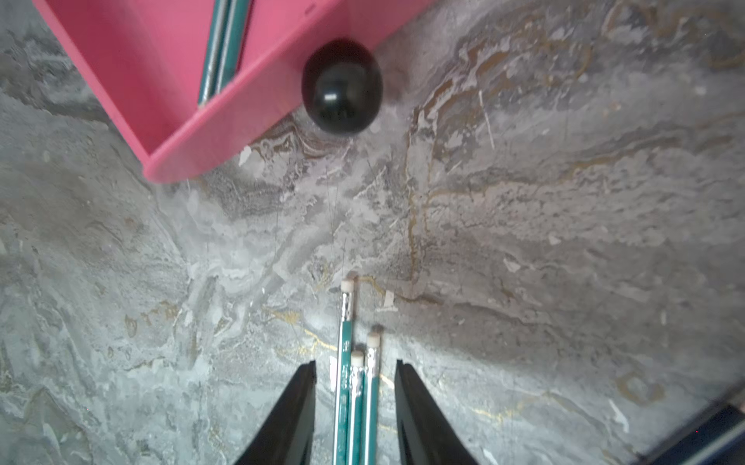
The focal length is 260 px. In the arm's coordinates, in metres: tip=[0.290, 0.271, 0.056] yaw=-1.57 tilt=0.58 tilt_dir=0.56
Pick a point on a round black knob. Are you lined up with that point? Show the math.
Round black knob: pixel (342, 80)
Where the gripper would land: (387, 333)
Error right in the picture ~ -0.003 m
Error up in the picture ~ 0.098 m
Picture right, in the arm's axes = (cos(yaw), sin(yaw)) = (cos(-1.57), sin(-1.57)) = (0.001, -1.000)
Picture up, in the arm's axes = (-sin(yaw), cos(yaw)) = (1.000, 0.001)
Move = error right * picture right + error up * picture up = -0.003 * (0.001, -1.000) + 0.098 * (1.000, 0.001) = (0.098, 0.003) m
Goal = tip + move = (0.290, 0.271) + (0.098, 0.003) = (0.388, 0.274) m
Distance to move = sqrt(0.098**2 + 0.003**2) = 0.098 m
Lined up (within 0.02 m)? 0.098 >= 0.02, so no
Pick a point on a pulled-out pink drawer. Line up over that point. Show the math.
Pulled-out pink drawer: pixel (136, 44)
Where the gripper would land: (387, 333)
Error right in the picture ~ -0.113 m
Error up in the picture ~ 0.136 m
Picture right, in the arm's axes = (cos(yaw), sin(yaw)) = (cos(-1.57), sin(-1.57)) = (0.001, -1.000)
Picture up, in the arm's axes = (-sin(yaw), cos(yaw)) = (1.000, 0.001)
Move = error right * picture right + error up * picture up = -0.113 * (0.001, -1.000) + 0.136 * (1.000, 0.001) = (0.136, 0.113) m
Goal = tip + move = (0.290, 0.271) + (0.136, 0.113) = (0.426, 0.384) m
Distance to move = sqrt(0.136**2 + 0.113**2) = 0.177 m
Lined up to begin with (within 0.02 m)? 0.177 >= 0.02, so no
